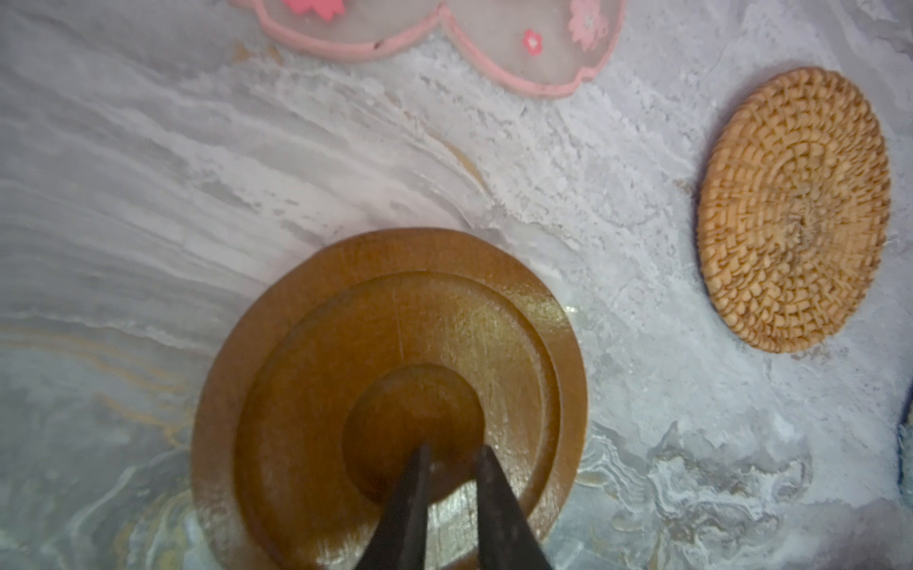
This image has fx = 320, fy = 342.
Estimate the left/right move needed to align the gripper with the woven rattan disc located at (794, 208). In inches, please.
5.5in right
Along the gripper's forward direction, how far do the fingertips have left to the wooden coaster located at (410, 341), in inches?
0.4in
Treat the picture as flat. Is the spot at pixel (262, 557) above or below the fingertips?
Below
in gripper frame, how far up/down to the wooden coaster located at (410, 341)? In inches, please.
1.3in up
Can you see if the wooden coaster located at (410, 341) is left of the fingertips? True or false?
True
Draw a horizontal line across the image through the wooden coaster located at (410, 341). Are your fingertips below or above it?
Below
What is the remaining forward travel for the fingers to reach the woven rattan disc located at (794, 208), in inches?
2.6in
